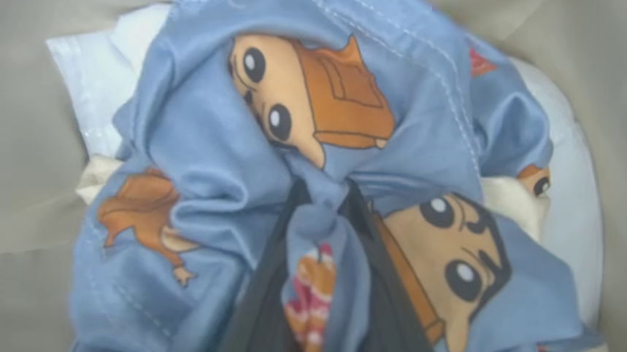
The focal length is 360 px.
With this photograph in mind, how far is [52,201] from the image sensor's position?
200mm

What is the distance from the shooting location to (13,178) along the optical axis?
181mm

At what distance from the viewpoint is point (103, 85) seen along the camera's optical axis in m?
0.18

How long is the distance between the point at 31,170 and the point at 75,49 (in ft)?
0.22

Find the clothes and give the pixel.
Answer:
(310, 9)

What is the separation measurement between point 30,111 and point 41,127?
1.1 centimetres

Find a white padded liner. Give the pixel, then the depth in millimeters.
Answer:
(83, 68), 178 millimeters

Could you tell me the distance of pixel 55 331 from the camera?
190 millimetres

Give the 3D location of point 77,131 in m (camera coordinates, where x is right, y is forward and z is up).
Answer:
(-0.129, 0.204, 0.025)

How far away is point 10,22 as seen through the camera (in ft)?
0.47

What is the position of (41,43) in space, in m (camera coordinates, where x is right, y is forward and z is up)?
(-0.120, 0.160, 0.059)

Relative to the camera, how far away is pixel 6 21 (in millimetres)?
142

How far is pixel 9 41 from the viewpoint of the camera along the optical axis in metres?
0.15

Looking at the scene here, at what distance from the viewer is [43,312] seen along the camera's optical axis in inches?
7.39
